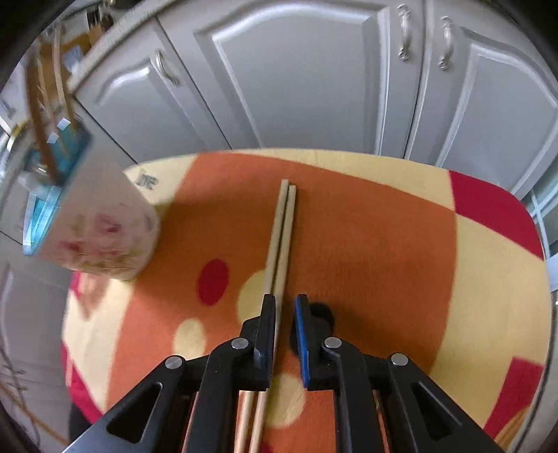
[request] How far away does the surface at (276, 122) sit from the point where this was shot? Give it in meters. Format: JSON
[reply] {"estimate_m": 0.417}
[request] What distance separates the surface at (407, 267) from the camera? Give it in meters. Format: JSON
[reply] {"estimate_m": 0.124}
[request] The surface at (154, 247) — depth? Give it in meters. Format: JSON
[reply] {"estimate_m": 0.183}
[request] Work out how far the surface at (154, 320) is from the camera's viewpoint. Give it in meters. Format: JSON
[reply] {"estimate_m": 0.155}
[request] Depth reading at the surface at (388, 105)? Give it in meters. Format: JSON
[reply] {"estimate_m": 0.299}
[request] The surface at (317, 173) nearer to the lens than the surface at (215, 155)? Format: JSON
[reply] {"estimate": true}
